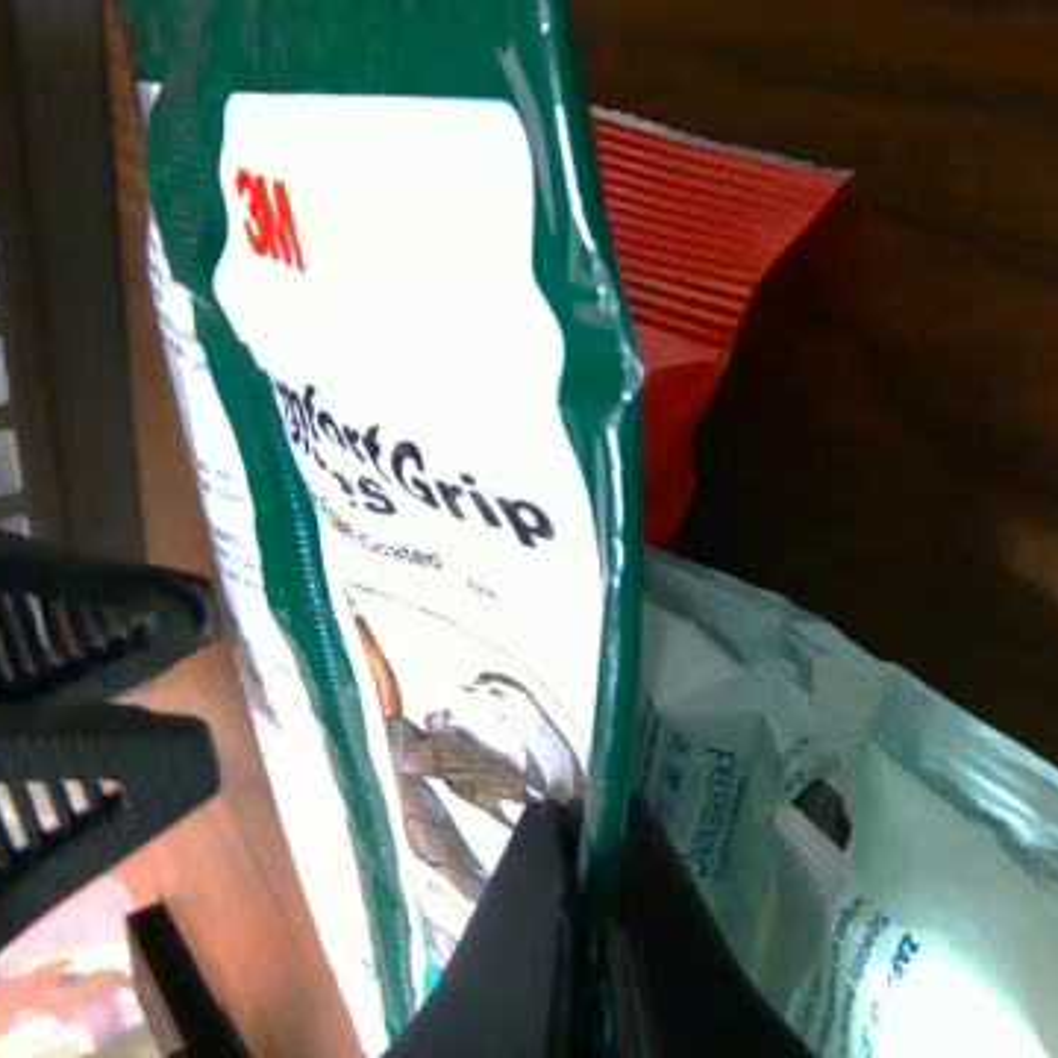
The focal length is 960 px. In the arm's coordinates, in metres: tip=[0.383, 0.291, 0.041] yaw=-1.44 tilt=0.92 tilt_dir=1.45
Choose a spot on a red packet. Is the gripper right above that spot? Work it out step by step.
Red packet: pixel (712, 204)
Where the gripper would land: (751, 790)
Error right in the picture ≈ -0.020 m
Error up in the picture ≈ 0.067 m
Picture right, in the arm's axes = (cos(yaw), sin(yaw)) = (cos(-1.44), sin(-1.44)) = (0.130, -0.991)
Picture up, in the arm's axes = (-sin(yaw), cos(yaw)) = (0.991, 0.130)
Move = error right × picture right + error up × picture up = -0.020 × (0.130, -0.991) + 0.067 × (0.991, 0.130) = (0.064, 0.029) m
Goal = tip + move = (0.383, 0.291) + (0.064, 0.029) = (0.447, 0.320) m
Length of the move = √(0.064² + 0.029²) = 0.070 m
Lined up (within 0.02 m)? 0.070 ≥ 0.02, so no
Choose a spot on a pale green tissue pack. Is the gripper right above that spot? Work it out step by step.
Pale green tissue pack: pixel (1006, 927)
Where the gripper would land: (751, 790)
Error right in the picture ≈ 0.030 m
Error up in the picture ≈ -0.003 m
Picture right, in the arm's axes = (cos(yaw), sin(yaw)) = (cos(-1.44), sin(-1.44)) = (0.130, -0.991)
Picture up, in the arm's axes = (-sin(yaw), cos(yaw)) = (0.991, 0.130)
Move = error right × picture right + error up × picture up = 0.030 × (0.130, -0.991) + (-0.003) × (0.991, 0.130) = (0.001, -0.030) m
Goal = tip + move = (0.383, 0.291) + (0.001, -0.030) = (0.384, 0.261) m
Length of the move = √(0.001² + (-0.030)²) = 0.030 m
Lined up (within 0.02 m)? 0.030 ≥ 0.02, so no
